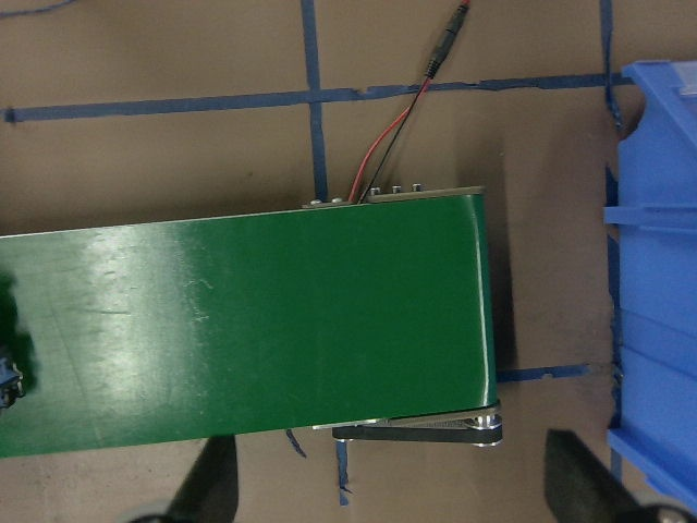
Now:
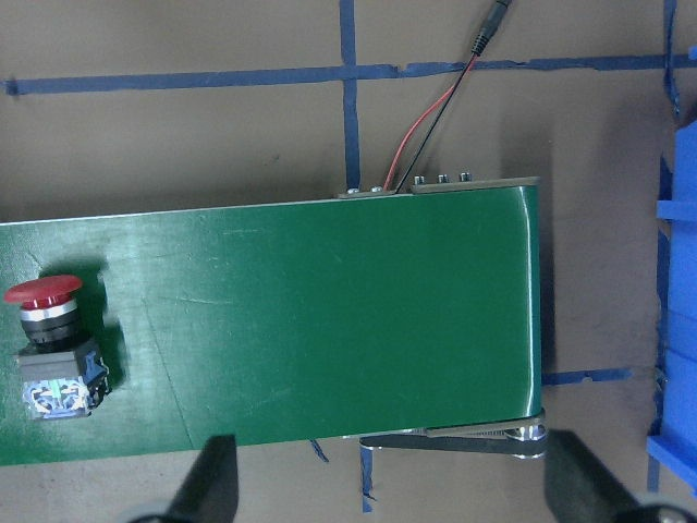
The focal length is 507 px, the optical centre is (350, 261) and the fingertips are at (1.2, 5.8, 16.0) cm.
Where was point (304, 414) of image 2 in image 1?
[276, 406]
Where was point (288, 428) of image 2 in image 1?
[261, 419]
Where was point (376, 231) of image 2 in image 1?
[337, 237]
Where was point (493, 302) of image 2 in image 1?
[448, 301]
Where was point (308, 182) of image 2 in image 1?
[280, 195]
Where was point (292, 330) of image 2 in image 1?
[264, 329]
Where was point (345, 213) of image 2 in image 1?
[310, 221]
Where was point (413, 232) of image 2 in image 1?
[371, 238]
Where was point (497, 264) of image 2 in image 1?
[449, 266]
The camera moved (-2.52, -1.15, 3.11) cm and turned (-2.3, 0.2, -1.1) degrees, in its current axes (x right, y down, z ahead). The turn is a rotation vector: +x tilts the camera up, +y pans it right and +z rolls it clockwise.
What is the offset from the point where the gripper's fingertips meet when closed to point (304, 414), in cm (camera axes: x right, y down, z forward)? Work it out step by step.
Same point in image 1: (276, 406)
Lens distortion: small
Without the rotation = (276, 406) rotated by (2.3, -0.2, 1.1) degrees = (272, 383)
Parallax in x = 272 − 304 = -32 px
Pixels from centre = 272 − 350 = -78 px
Depth = (focal length × move right − pixels from centre × move ahead) / parallax = (507 × (-2.52) − (-78) × 3.11) / (-32) = (-1277.64 − (-242.58)) / (-32) = -1035.06 / (-32) = 32.3 cm
Right of the camera = (x − centre x) × depth / focal length = (304 − 350) × 32.3 / 507 = -2.9 cm
Down from the camera = (y − centre y) × depth / focal length = (414 − 261) × 32.3 / 507 = 9.7 cm
From the fingertips = (right, down, depth) − fingertips = (-2.9, 9.7, 32.3) − (1.2, 5.8, 16.0) = (-4.1, 3.9, 16.3) cm
Is that point where the fingertips would close? no
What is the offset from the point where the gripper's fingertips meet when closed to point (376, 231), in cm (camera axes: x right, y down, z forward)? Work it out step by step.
Same point in image 1: (337, 237)
Lens distortion: small
Without the rotation = (337, 237) rotated by (2.3, -0.2, 1.1) degrees = (336, 216)
Parallax in x = 336 − 376 = -40 px
Pixels from centre = 336 − 350 = -14 px
Depth = (focal length × move right − pixels from centre × move ahead) / parallax = (507 × (-2.52) − (-14) × 3.11) / (-40) = (-1277.64 − (-43.54)) / (-40) = -1234.1 / (-40) = 30.9 cm
Right of the camera = (x − centre x) × depth / focal length = (376 − 350) × 30.9 / 507 = 1.6 cm
Down from the camera = (y − centre y) × depth / focal length = (231 − 261) × 30.9 / 507 = -1.8 cm
From the fingertips = (right, down, depth) − fingertips = (1.6, -1.8, 30.9) − (1.2, 5.8, 16.0) = (0.4, -7.6, 14.9) cm
Is that point where the fingertips would close? no
